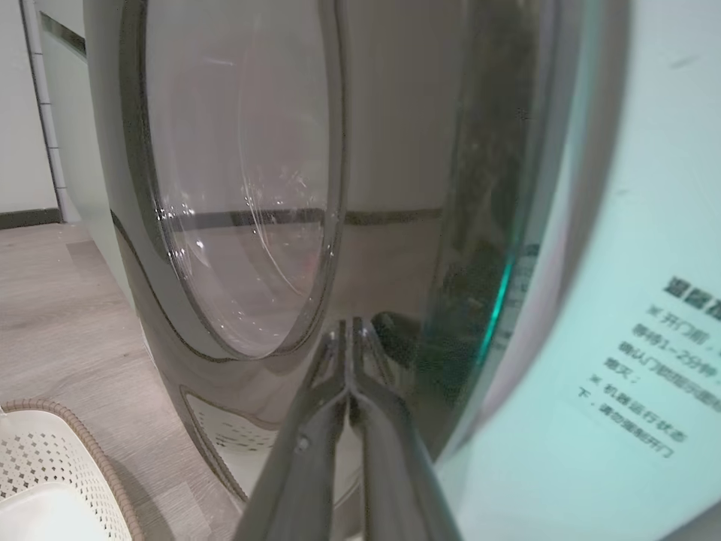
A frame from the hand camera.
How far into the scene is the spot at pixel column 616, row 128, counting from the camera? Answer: The depth at the spot at pixel column 616, row 128 is 9.8 centimetres.
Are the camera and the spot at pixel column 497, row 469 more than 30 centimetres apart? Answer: nope
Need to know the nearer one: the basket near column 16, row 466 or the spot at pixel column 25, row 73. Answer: In the depth comparison of the basket near column 16, row 466 and the spot at pixel column 25, row 73, the closer one is the basket near column 16, row 466.
